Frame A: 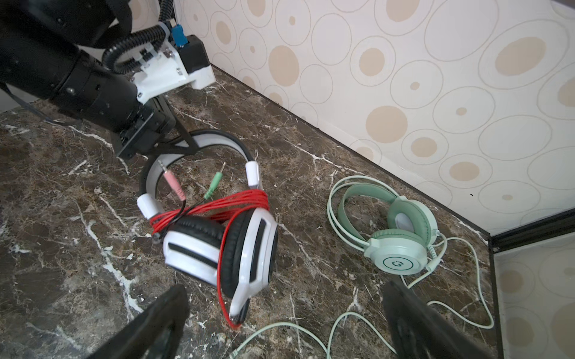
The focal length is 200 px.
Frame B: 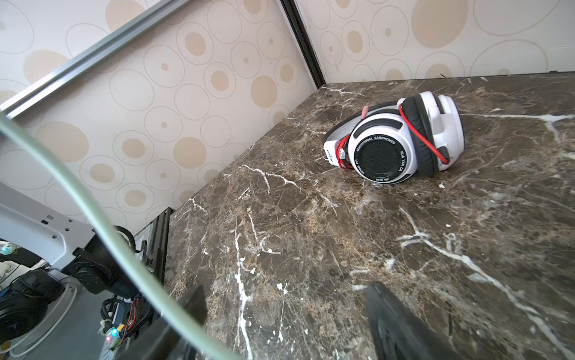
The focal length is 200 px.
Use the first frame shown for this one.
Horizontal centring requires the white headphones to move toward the right.
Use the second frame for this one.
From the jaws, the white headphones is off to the right as seen in the photo.
